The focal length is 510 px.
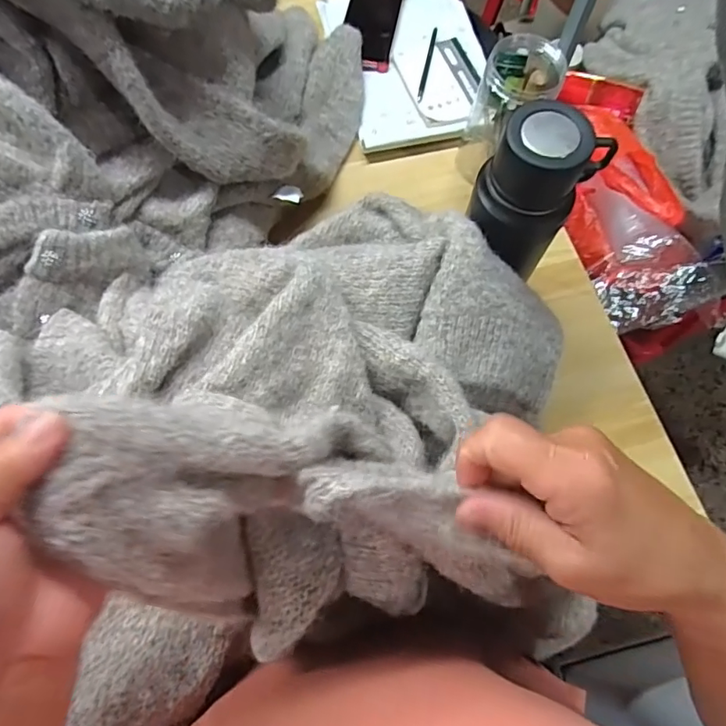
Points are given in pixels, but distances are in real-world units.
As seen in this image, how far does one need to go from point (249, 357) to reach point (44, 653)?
0.193 m

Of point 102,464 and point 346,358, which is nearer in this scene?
point 102,464

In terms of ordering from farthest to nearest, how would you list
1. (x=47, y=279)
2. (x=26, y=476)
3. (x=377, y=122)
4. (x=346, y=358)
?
(x=377, y=122) → (x=47, y=279) → (x=346, y=358) → (x=26, y=476)

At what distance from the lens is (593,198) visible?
2.305 ft

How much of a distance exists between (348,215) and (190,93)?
18.9 cm

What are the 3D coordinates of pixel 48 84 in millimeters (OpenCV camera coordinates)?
(-273, -241, 445)

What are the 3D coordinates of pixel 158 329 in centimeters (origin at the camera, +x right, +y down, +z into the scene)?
(-13.5, -2.2, 33.9)

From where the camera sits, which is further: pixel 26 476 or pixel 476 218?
pixel 476 218

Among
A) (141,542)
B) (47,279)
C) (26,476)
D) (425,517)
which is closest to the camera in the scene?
(26,476)

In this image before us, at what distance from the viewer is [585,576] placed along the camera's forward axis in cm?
20.0

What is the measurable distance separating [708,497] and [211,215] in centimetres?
124.2

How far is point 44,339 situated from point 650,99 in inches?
32.29

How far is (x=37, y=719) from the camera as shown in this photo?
7.69 inches

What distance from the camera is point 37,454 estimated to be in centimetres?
18.3

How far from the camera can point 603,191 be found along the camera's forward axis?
702mm

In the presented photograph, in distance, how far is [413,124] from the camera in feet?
2.254

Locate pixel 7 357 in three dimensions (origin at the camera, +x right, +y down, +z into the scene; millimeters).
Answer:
(-267, -4, 385)

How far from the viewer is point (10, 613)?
180 mm

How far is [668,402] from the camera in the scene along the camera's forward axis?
1.275 meters

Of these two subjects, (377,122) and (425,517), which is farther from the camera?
(377,122)

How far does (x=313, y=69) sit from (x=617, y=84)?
17.54 inches

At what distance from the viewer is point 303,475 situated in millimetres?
223

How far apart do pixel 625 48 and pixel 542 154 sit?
60.3cm
